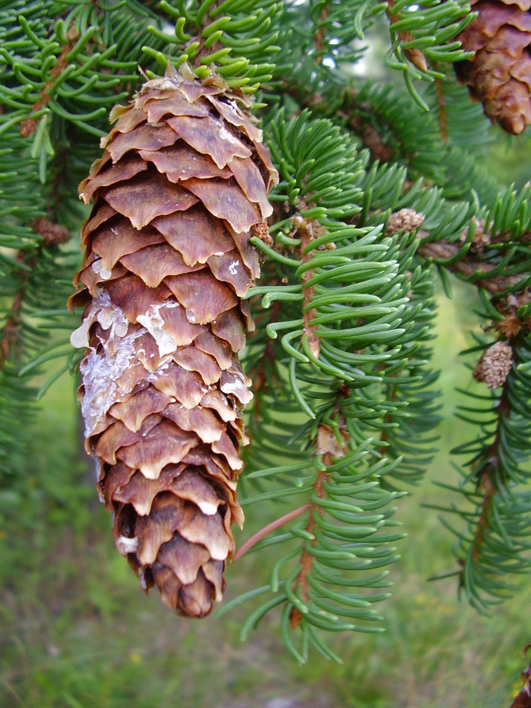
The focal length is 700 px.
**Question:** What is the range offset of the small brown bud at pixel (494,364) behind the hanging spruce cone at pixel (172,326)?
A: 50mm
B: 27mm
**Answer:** B

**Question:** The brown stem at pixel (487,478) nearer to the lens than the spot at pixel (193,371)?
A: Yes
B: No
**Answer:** B

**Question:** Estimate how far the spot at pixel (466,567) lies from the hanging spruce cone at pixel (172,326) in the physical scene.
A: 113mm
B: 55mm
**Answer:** A

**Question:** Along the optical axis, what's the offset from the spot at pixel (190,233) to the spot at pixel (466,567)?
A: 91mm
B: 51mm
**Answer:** B

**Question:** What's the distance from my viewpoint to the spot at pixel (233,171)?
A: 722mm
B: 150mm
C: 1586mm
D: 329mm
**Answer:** B

